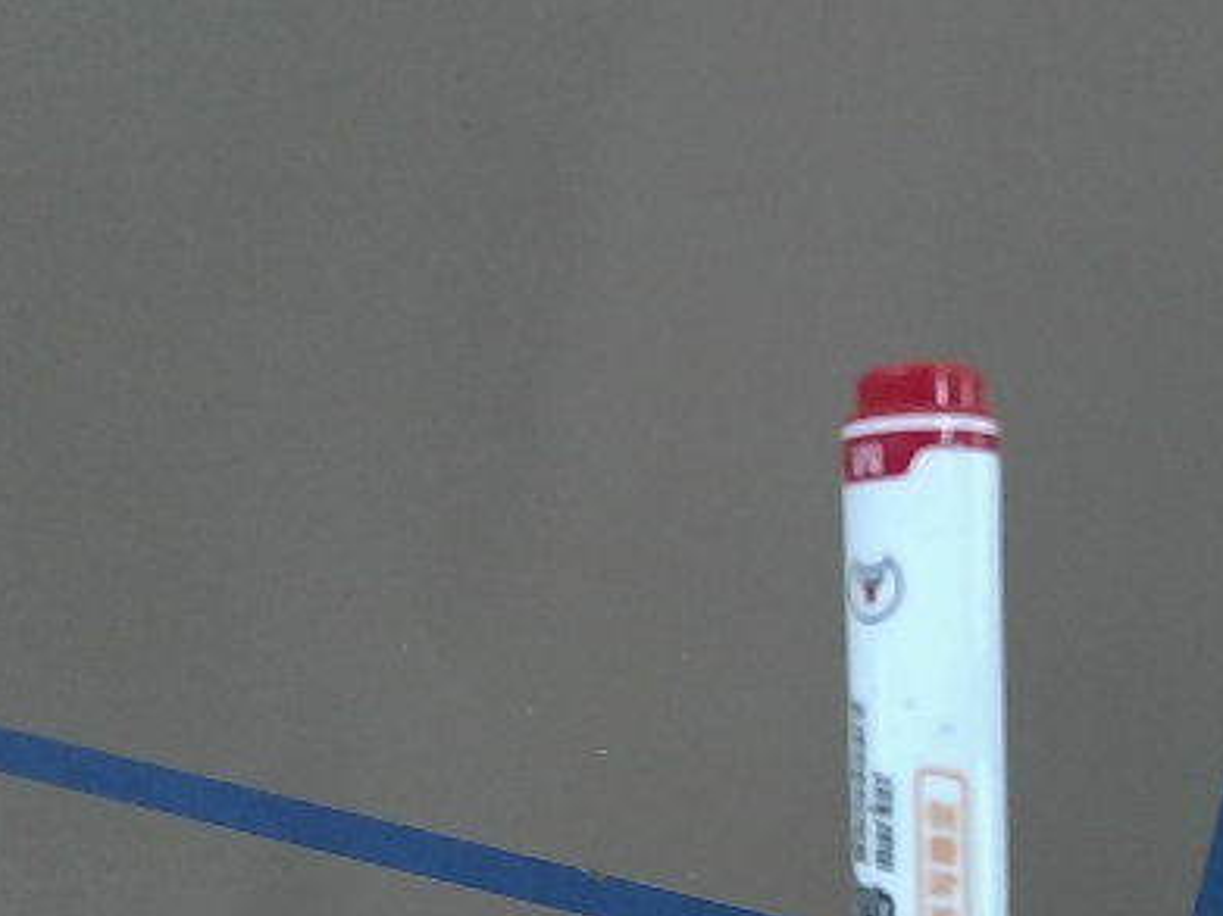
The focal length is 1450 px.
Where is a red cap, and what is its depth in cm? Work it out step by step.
Pixel: (911, 386)
Opposite edges: (858, 390), (983, 390)
Size in pixels = 983 - 858 = 125 px
True size ~ 1.1 cm
Distance = focal length * true size / size in pixels = 1450 * 1.1 / 125 = 12.8 cm
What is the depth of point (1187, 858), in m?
0.317
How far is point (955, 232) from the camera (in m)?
0.310
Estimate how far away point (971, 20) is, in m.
0.307
